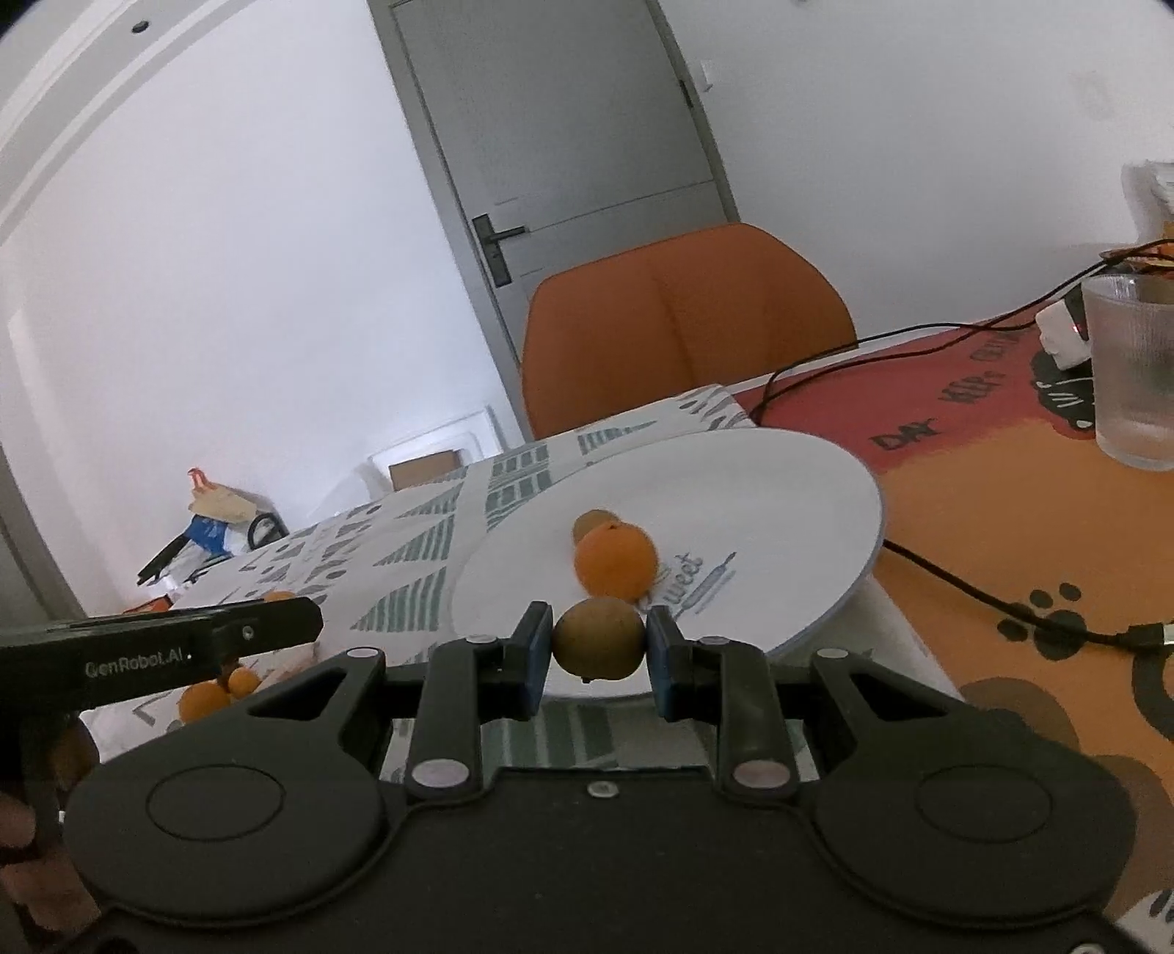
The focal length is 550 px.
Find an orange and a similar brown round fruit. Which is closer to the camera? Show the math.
Orange: pixel (615, 562), depth ≈ 25.4 cm
Similar brown round fruit: pixel (599, 637), depth ≈ 11.9 cm
Comparison: 11.9 < 25.4
Closer to the camera: similar brown round fruit
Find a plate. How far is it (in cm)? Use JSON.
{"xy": [808, 500], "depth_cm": 25.8}
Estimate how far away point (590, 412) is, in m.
0.73
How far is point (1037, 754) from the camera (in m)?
0.05
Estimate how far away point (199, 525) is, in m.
1.60
